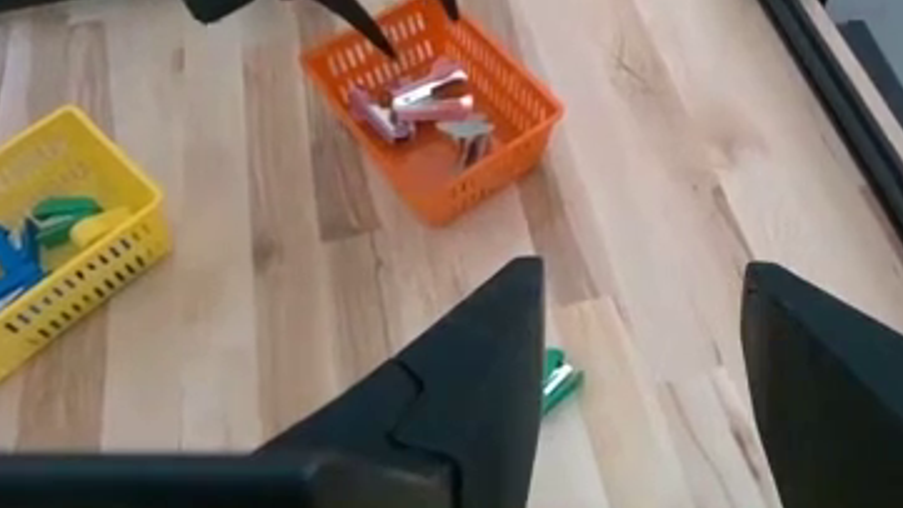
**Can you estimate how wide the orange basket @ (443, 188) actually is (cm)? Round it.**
About 11 cm.

